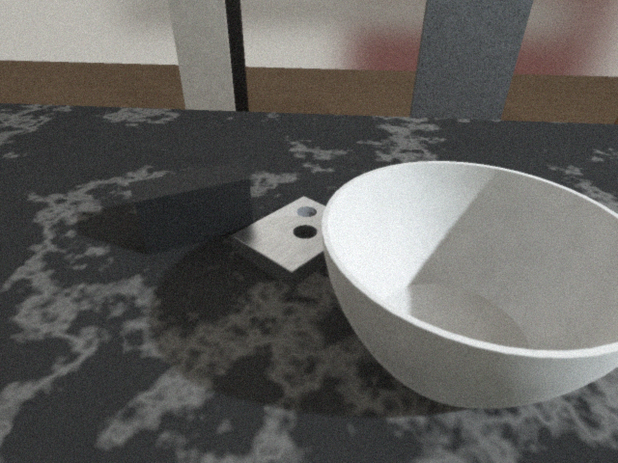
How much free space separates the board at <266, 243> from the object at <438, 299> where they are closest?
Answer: ~4.3 centimeters.
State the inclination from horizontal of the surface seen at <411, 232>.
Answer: ~65 degrees.
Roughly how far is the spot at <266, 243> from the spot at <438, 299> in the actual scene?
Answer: ~12.9 centimeters.
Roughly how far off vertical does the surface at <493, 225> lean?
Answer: ~22 degrees.
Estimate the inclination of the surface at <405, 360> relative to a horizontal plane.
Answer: ~73 degrees.
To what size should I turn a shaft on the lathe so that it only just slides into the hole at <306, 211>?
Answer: ~1.7 centimeters.
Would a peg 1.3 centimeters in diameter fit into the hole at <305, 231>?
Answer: Yep.
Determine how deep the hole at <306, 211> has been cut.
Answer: ~0.5 centimeters.
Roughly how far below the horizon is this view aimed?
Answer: ~35 degrees.
